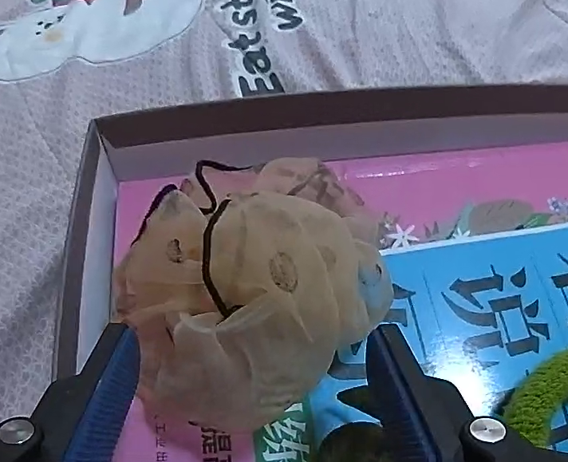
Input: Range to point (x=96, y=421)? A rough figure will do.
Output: 9 centimeters
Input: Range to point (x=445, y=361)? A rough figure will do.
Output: 16 centimeters
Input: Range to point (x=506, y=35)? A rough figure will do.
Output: 28 centimeters
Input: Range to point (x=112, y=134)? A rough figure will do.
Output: 19 centimeters
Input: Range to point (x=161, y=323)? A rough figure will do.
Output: 13 centimeters
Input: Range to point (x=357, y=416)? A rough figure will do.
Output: 15 centimeters
